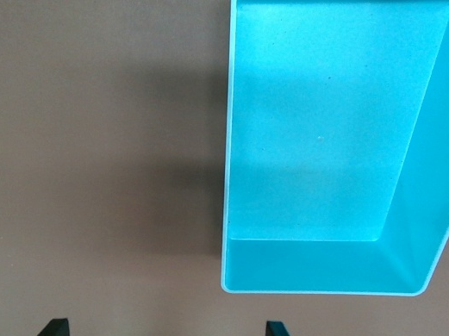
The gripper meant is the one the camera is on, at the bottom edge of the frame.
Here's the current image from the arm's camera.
1. Need to align with the blue box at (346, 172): what's my horizontal and vertical correction?
214mm right, then 74mm up
2. After a 100mm push forward along its pointing axis, is the end effector still shy of the blue box? Answer yes or no.
Yes
